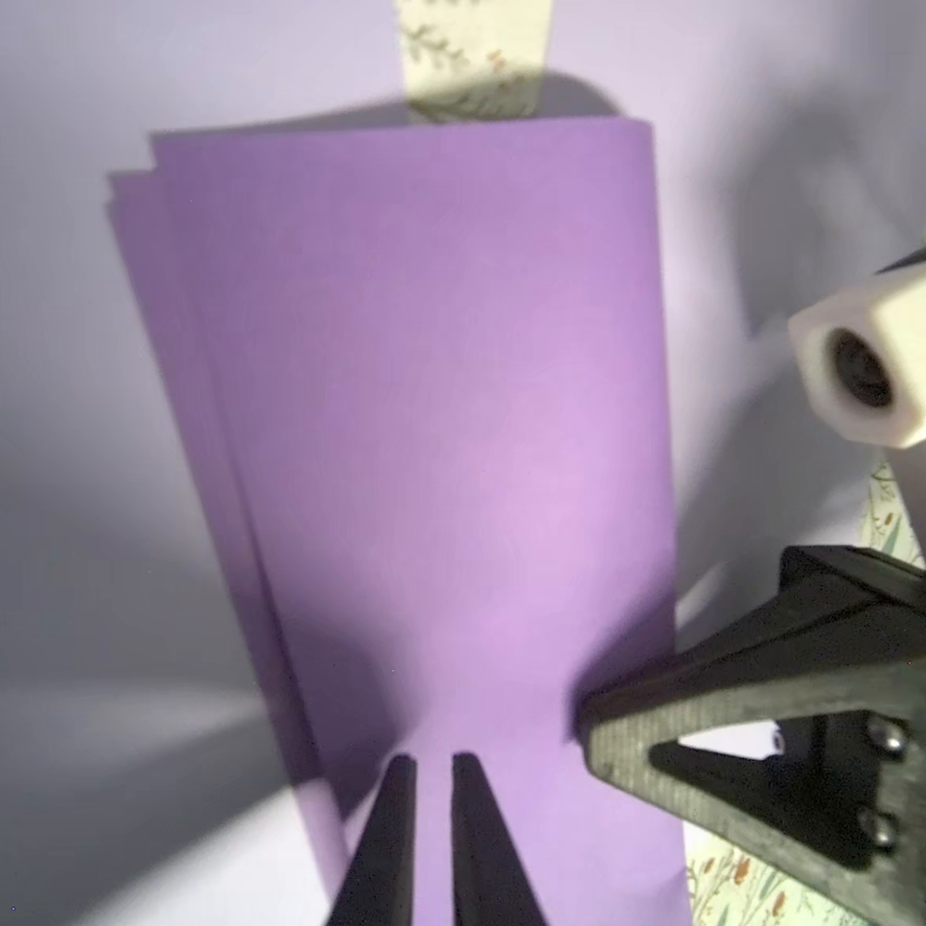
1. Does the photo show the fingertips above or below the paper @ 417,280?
below
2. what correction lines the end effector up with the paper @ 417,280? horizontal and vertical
0.2cm to the left, then 7.5cm up
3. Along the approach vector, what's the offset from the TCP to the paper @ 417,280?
3.3cm
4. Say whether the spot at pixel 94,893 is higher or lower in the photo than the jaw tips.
lower
